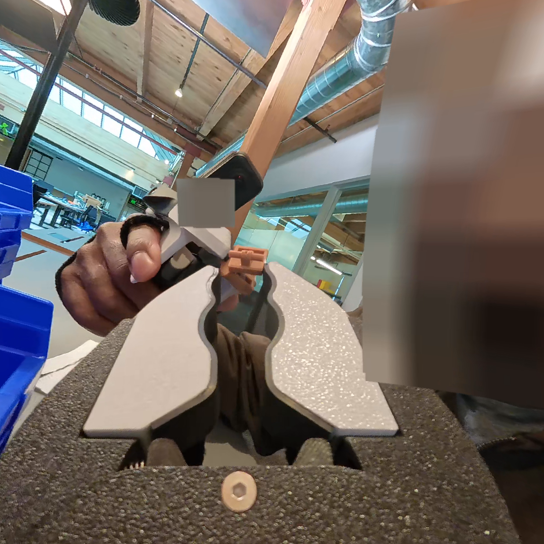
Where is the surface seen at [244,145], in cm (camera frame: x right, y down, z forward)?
(-18.3, -78.0, 188.6)

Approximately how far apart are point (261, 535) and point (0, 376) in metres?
0.317

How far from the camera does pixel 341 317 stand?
97 mm

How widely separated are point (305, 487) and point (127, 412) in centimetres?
4.1

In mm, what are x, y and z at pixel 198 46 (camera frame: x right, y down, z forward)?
(-953, -2813, 3816)

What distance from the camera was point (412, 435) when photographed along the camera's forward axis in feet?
0.207

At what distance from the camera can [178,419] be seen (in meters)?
0.063

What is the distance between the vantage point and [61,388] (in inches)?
2.56

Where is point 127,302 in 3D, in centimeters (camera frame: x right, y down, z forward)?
(-10.5, 2.2, 20.3)

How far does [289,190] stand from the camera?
4.349m

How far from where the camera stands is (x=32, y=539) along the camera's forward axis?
38mm

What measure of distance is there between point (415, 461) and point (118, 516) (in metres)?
0.054

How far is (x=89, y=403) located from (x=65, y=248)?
6.098 ft

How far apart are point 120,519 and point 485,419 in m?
0.317

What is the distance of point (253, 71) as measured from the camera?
3.453 m

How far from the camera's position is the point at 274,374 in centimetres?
7.5

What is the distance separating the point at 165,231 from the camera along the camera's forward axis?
19.5cm
